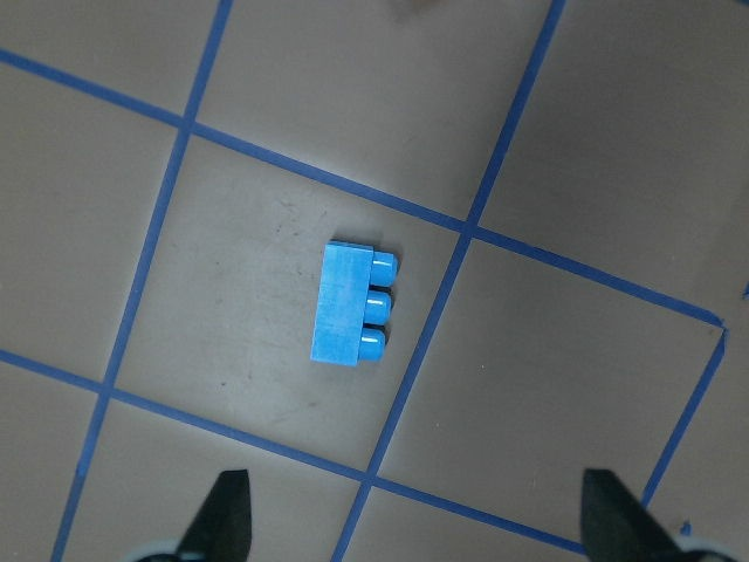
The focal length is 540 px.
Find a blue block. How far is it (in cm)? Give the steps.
Location: (349, 305)
Opposite edges: (345, 365), (362, 247)
Apparent size = √((362 - 345)² + (365 - 247)²) = 119 px
Real size ≈ 9.6 cm
Depth = focal length · real size / apparent size = 540 · 9.6 / 119 = 43.6 cm
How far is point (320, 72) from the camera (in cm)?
42.4
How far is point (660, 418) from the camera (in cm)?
47.7
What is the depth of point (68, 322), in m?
0.459
